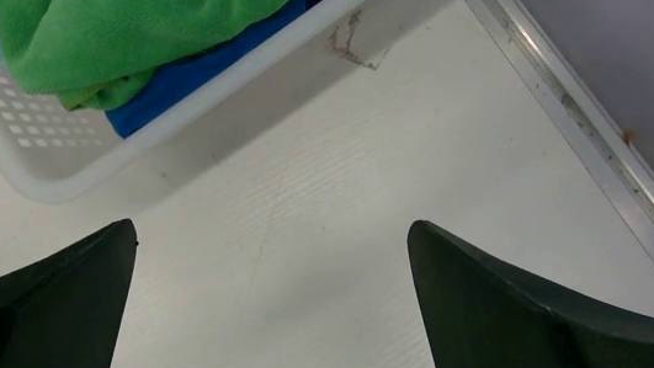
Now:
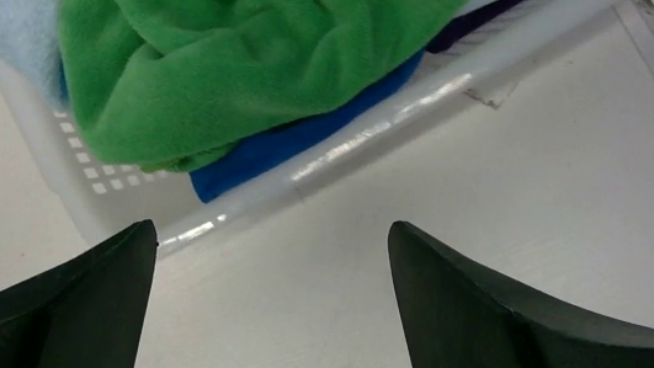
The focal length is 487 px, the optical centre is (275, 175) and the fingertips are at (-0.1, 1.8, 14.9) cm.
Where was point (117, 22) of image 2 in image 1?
out of view
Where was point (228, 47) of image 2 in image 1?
out of view
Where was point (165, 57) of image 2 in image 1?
out of view
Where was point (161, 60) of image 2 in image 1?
out of view
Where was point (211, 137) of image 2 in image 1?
[126, 62]
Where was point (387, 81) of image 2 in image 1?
[273, 21]
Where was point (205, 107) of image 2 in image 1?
[119, 30]
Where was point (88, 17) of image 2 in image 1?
out of view
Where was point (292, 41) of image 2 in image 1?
out of view
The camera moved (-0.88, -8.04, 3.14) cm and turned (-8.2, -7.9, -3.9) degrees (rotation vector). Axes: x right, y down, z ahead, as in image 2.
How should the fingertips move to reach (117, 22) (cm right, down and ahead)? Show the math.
In image 1: out of view, so can't triangulate
Depth ≈ 22.3 cm
Right of the camera = (x - centre x) × depth / focal length = (117 - 275) × 22.3 / 487 = -7.2 cm
Down from the camera = (y - centre y) × depth / focal length = (22 - 175) × 22.3 / 487 = -7.0 cm
Offset = (right, down, depth) - fingertips = (-7.2, -7.0, 22.3) - (-0.1, 1.8, 14.9) = (-7.1, -8.8, 7.4) cm
Between the fingers? no
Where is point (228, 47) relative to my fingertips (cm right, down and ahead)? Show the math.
In image 1: out of view, so can't triangulate
Depth ≈ 19.4 cm
Right of the camera = (x - centre x) × depth / focal length = (228 - 275) × 19.4 / 487 = -1.9 cm
Down from the camera = (y - centre y) × depth / focal length = (47 - 175) × 19.4 / 487 = -5.1 cm
Offset = (right, down, depth) - fingertips = (-1.9, -5.1, 19.4) - (-0.1, 1.8, 14.9) = (-1.8, -6.9, 4.5) cm
Between the fingers? no
